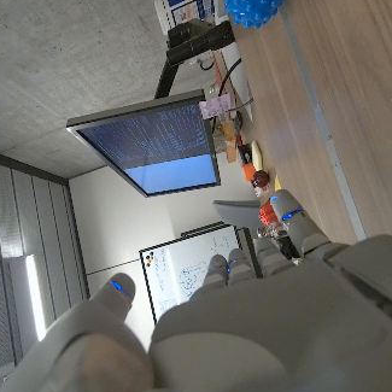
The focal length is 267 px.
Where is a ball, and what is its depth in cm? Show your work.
Location: (257, 2)
Edges: (225, 6), (280, 6)
Apparent size = 280 − 225 = 55 px
Real size ≈ 5.2 cm
Distance = focal length × real size / apparent size = 267 × 5.2 / 55 = 25.2 cm
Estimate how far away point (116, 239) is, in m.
2.51
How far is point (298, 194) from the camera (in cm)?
41.1
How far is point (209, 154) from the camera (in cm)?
94.9
